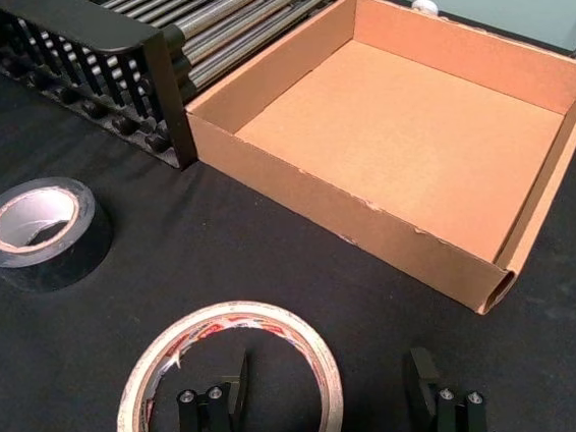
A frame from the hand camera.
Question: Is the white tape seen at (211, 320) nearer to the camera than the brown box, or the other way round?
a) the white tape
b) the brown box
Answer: a

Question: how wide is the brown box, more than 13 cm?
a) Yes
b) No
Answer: a

